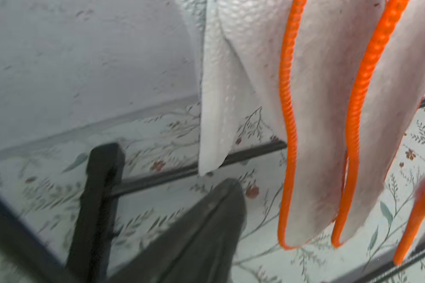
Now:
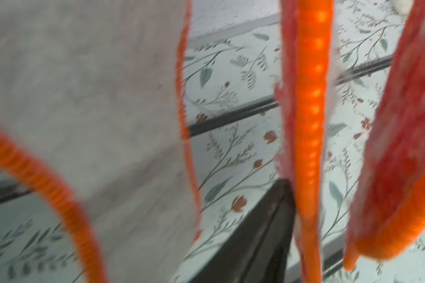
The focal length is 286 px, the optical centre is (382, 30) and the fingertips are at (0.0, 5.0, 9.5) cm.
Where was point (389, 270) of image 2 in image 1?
out of view
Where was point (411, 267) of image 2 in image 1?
out of view
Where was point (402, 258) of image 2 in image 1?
out of view
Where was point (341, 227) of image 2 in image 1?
[392, 241]
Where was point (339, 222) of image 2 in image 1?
[390, 237]
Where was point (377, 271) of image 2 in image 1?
out of view
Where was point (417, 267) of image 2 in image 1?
out of view
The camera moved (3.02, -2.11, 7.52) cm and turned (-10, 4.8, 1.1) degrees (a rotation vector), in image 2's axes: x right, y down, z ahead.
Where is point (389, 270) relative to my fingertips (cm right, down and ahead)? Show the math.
In image 1: out of view, so can't triangulate
Depth ≈ 28.8 cm
Right of the camera ≈ 0.7 cm
Down from the camera ≈ 22.7 cm
Offset = (right, down, depth) − fingertips = (0.7, 22.7, 28.8) − (0.0, 5.0, 9.5) = (0.7, 17.7, 19.3) cm
Between the fingers? no
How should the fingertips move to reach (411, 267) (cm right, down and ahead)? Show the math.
In image 1: out of view, so can't triangulate
Depth ≈ 29.4 cm
Right of the camera ≈ 3.0 cm
Down from the camera ≈ 22.9 cm
Offset = (right, down, depth) − fingertips = (3.0, 22.9, 29.4) − (0.0, 5.0, 9.5) = (3.0, 17.9, 19.9) cm
Between the fingers? no
